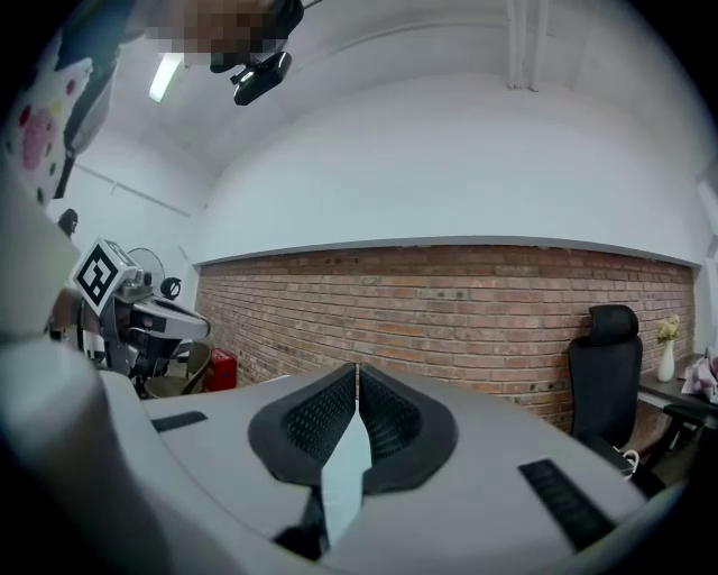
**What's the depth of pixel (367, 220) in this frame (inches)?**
31.4 in.

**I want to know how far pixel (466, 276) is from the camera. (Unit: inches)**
27.8 in.

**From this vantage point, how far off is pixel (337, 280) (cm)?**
96.8 cm.

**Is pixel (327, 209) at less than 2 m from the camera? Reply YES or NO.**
YES.

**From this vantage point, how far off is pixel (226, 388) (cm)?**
110.2 cm.

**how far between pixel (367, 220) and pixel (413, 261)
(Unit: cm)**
30.2 cm.

